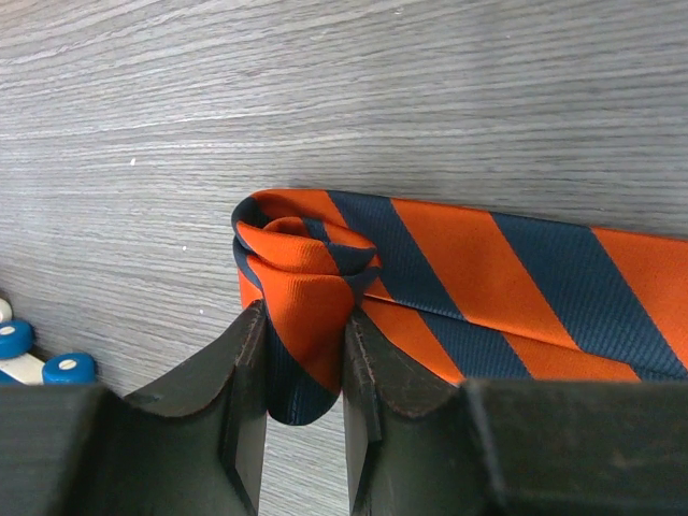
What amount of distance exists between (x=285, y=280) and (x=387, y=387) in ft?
0.146

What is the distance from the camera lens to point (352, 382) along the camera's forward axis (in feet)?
0.332

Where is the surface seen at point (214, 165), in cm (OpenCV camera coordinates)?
(-5.2, -3.7, 18.2)

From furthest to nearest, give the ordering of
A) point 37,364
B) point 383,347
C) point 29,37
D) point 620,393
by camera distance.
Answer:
1. point 37,364
2. point 29,37
3. point 383,347
4. point 620,393

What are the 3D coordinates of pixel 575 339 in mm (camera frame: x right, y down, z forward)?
(62, 22, 129)

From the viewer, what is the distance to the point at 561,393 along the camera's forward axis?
35 mm

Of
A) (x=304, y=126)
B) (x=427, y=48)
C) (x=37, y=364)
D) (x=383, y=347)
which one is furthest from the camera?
(x=37, y=364)

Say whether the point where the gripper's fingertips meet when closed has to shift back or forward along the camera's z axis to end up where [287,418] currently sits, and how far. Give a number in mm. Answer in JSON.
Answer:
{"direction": "back", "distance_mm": 25}

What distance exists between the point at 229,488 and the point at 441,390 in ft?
0.127

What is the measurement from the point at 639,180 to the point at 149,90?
175 mm

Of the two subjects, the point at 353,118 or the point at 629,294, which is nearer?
the point at 629,294

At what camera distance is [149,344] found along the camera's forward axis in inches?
9.19

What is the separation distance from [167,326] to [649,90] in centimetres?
20.6

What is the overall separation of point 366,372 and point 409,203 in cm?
6.8

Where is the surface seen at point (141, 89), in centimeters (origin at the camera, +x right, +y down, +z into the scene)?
(-8.5, -7.0, 18.8)

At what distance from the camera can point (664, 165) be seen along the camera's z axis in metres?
0.118

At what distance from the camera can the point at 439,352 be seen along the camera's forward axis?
0.149m

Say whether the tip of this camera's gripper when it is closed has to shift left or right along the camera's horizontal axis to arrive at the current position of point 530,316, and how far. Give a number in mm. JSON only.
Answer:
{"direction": "right", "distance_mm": 65}

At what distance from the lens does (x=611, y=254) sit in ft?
0.401

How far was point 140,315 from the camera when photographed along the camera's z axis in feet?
0.757

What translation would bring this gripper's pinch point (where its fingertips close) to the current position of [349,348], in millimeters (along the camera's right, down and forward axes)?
(14, 2, -42)

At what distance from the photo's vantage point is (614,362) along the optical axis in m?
0.127

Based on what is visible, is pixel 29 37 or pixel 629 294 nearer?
pixel 629 294

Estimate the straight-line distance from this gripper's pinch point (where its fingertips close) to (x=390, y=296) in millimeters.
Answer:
29

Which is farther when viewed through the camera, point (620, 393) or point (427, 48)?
point (427, 48)

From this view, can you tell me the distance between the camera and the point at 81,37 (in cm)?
19.6

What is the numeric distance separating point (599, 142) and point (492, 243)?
1.43 inches
